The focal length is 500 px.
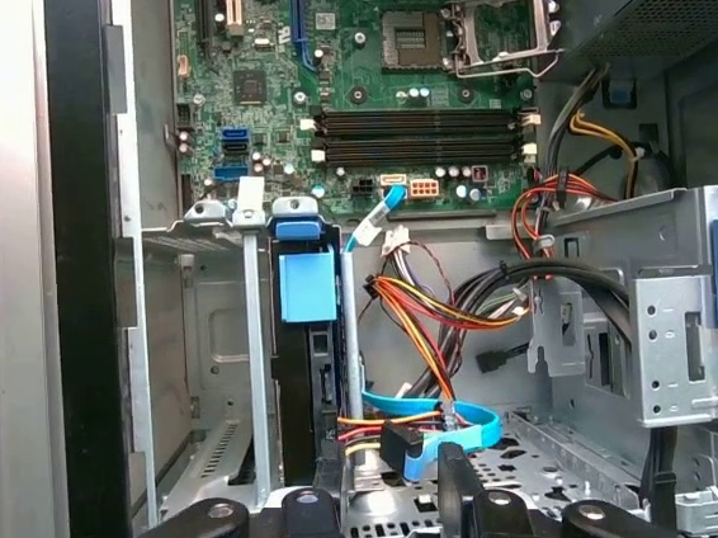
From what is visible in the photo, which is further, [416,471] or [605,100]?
[605,100]

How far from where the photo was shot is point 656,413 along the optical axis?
202mm

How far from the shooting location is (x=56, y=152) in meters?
0.170

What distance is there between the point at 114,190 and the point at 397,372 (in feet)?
0.771

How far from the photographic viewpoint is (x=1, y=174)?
0.335m

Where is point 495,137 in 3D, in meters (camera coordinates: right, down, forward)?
(0.094, -0.090, 0.345)

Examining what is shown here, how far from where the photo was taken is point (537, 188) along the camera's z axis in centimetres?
32.3

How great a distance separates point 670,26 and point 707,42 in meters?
0.046

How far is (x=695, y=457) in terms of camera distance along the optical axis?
21.8 cm

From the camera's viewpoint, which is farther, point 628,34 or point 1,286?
point 1,286

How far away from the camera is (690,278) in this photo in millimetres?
205

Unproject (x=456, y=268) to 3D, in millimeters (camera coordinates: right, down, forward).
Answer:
(69, 0, 359)

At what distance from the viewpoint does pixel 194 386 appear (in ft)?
1.110

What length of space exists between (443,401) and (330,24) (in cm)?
26.5

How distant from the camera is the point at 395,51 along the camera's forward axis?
1.127 ft

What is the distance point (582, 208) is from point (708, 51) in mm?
139

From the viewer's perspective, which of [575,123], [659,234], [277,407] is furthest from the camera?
[575,123]

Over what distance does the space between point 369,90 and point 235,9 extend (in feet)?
0.333

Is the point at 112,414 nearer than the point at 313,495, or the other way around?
the point at 313,495

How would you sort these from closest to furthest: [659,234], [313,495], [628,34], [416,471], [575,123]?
[313,495] → [416,471] → [659,234] → [628,34] → [575,123]

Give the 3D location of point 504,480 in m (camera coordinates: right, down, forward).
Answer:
(0.075, 0.110, 0.258)

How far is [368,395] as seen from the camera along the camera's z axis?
0.250m

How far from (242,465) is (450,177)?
22.2 centimetres
